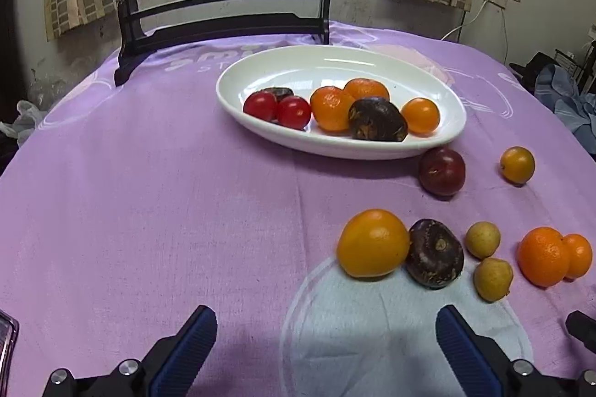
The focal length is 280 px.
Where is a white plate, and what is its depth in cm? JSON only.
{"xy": [302, 69], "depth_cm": 31.7}
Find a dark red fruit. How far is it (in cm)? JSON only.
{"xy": [440, 167], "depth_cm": 19.5}
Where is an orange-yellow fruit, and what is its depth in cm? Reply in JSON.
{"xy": [374, 243], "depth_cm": 14.3}
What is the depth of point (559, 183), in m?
0.248
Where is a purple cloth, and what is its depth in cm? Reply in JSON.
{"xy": [140, 208], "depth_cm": 17.6}
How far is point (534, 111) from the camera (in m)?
0.356
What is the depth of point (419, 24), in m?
0.865
